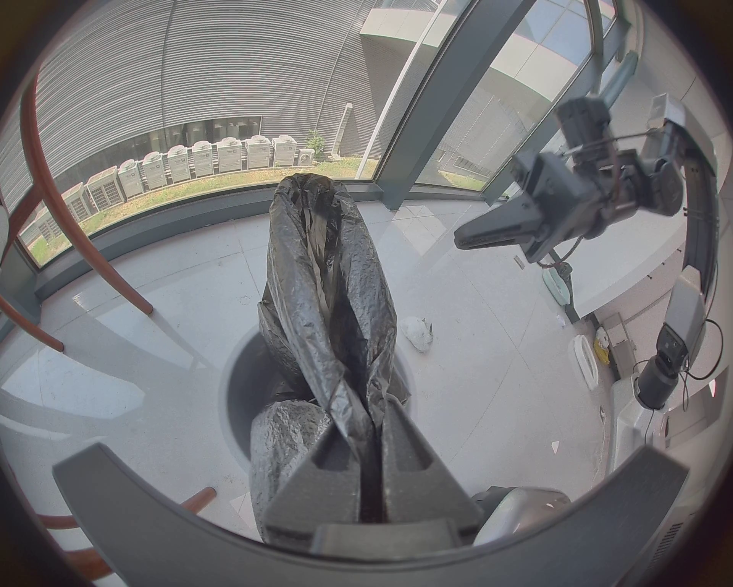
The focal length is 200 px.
When pixel (449,298) and pixel (251,130) are compared by camera distance, the farther is pixel (449,298).
In this photo, of pixel (244,326) and pixel (527,338), the more distant one is pixel (527,338).
Pixel (411,317) lies at roughly 58 centimetres from the camera.
